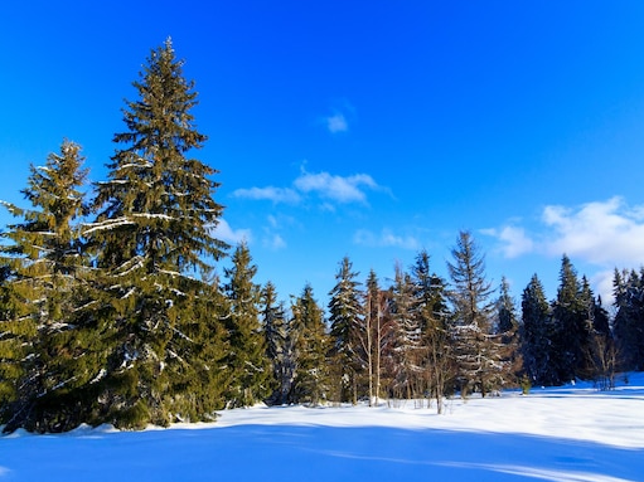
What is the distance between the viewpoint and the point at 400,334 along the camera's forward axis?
2701 cm

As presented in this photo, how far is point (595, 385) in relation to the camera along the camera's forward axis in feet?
107

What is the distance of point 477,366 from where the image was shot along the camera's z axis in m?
25.0

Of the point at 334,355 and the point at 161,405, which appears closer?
the point at 161,405

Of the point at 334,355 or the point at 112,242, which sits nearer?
the point at 112,242

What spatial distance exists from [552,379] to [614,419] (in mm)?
39234

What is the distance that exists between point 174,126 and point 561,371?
1923 inches

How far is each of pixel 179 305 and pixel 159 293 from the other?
0.72m

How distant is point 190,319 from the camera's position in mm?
12419

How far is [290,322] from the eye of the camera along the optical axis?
3134 centimetres

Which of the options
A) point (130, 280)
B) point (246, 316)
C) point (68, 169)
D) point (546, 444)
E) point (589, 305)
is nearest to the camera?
point (546, 444)

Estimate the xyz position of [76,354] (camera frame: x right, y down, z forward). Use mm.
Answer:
(-7315, 3387, 11737)

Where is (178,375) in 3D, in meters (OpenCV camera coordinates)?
(-4.30, 4.05, 11.79)

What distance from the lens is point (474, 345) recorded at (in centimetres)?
2510

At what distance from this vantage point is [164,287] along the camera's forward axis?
11.7 m

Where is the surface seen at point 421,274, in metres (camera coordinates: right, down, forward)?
(8.46, 2.92, 33.44)

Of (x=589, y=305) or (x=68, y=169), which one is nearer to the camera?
(x=68, y=169)

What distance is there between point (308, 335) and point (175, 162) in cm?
1918

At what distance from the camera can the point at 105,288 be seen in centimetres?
1155

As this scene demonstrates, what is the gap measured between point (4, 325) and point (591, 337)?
41965 millimetres

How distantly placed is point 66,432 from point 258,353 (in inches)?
540

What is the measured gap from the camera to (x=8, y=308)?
12.1m

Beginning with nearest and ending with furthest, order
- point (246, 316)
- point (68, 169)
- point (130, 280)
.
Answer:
point (130, 280) < point (68, 169) < point (246, 316)
